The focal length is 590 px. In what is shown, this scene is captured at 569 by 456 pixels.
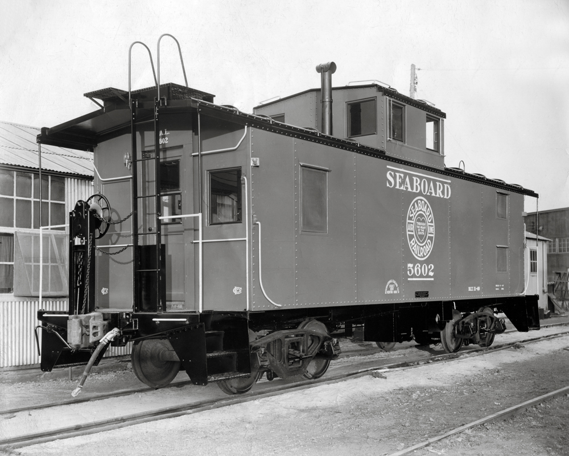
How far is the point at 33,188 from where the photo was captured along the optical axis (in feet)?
33.6

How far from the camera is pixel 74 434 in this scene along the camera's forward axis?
5.78 m

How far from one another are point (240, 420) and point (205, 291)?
5.59 ft

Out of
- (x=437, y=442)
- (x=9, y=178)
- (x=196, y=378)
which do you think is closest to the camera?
(x=437, y=442)

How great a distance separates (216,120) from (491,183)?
296 inches

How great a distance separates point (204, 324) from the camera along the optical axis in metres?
6.70

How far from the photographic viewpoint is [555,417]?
6.91 metres

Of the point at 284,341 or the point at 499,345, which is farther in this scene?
the point at 499,345

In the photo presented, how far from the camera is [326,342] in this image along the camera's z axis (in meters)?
8.54

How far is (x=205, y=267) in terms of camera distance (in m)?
7.47

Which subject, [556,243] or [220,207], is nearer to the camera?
[220,207]

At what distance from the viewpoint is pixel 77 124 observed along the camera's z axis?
8016 mm

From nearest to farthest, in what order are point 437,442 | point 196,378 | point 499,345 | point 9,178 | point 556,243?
point 437,442 → point 196,378 → point 9,178 → point 499,345 → point 556,243

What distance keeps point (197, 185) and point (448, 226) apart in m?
5.57

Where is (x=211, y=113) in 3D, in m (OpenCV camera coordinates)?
(-0.85, -1.34, 6.92)

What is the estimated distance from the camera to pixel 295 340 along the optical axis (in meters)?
7.96

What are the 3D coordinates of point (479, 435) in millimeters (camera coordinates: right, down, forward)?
(1967, 2096, 5992)

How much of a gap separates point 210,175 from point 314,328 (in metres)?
2.59

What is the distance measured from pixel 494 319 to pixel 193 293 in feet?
26.5

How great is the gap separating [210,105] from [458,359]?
7202 millimetres

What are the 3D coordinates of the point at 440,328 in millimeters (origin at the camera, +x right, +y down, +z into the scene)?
(3009, 1936, 11477)

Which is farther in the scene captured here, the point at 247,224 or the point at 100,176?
the point at 100,176

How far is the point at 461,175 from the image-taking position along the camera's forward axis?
38.6 ft
